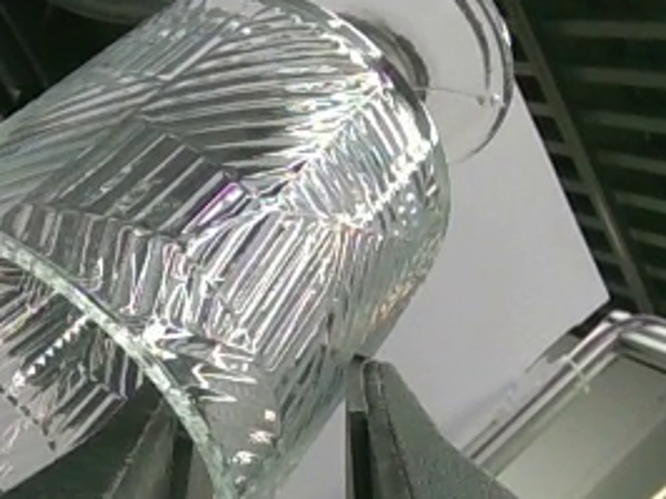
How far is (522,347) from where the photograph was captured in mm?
1020

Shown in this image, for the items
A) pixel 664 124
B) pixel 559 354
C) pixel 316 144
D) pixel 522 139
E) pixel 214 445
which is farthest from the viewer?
pixel 664 124

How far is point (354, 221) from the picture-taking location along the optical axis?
0.443 ft

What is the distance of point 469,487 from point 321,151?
0.186ft

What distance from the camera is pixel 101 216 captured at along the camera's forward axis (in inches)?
4.55

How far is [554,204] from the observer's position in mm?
1013

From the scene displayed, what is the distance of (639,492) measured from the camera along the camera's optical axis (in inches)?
145.44

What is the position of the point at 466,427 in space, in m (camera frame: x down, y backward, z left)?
(0.181, -1.000, -0.136)

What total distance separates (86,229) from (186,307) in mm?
15

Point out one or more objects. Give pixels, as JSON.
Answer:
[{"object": "glass", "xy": [181, 234]}]

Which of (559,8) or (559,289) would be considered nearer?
(559,289)

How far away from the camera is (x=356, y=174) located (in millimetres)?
137

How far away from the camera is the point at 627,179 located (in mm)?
3278

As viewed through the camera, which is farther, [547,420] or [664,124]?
[664,124]

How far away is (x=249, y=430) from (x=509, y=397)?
935mm

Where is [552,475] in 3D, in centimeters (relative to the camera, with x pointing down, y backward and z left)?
(84.8, -369.6, -82.4)

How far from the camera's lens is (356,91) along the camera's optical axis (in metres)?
0.144

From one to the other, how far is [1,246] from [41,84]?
0.523ft
